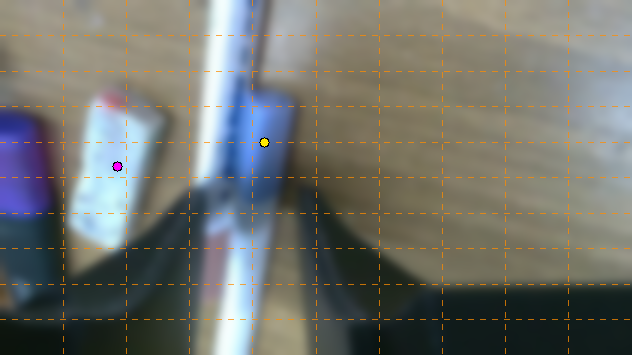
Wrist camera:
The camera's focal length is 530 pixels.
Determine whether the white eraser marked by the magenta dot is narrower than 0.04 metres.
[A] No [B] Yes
B
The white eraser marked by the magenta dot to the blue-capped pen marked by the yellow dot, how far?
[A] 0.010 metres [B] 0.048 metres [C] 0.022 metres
B
